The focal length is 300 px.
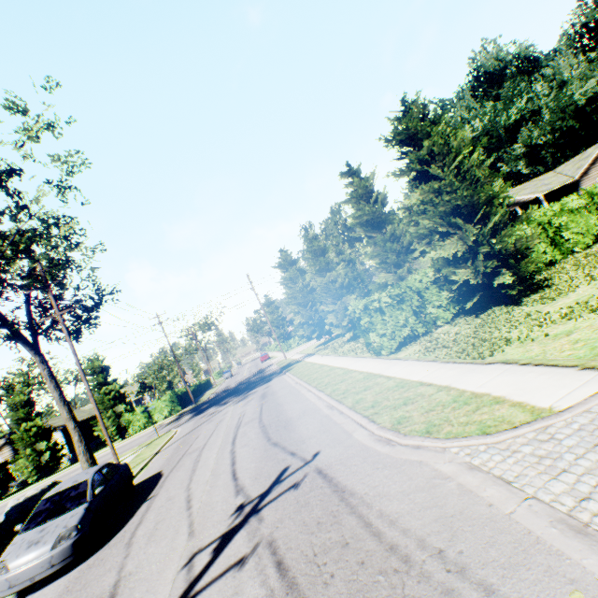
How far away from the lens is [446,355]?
962cm

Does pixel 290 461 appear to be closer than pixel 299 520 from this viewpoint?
No

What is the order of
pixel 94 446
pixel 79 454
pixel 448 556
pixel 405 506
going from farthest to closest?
pixel 94 446, pixel 79 454, pixel 405 506, pixel 448 556

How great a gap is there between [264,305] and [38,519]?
52713 millimetres

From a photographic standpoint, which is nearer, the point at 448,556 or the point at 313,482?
the point at 448,556

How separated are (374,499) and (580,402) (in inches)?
132

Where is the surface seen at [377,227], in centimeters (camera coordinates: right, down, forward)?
(576, -527, 2206)

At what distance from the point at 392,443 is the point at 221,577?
3.58m

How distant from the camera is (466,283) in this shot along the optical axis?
13328 millimetres

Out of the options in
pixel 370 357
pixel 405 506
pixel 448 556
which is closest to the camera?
pixel 448 556

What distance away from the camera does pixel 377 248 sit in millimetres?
22312

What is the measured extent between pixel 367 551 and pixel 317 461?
3.15 meters

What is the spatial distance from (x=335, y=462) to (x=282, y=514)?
1.48 metres

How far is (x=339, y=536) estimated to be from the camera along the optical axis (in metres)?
4.13

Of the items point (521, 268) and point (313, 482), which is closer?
point (313, 482)

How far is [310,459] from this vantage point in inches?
275

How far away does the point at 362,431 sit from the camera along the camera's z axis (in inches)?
283

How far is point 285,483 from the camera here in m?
6.40

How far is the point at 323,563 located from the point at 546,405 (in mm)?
4024

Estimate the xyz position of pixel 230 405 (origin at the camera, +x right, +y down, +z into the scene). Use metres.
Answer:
(-5.04, 7.78, 21.94)

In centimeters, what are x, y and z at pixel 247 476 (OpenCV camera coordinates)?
(-133, 458, 769)

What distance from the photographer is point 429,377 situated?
326 inches

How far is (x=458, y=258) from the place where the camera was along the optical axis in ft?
41.8
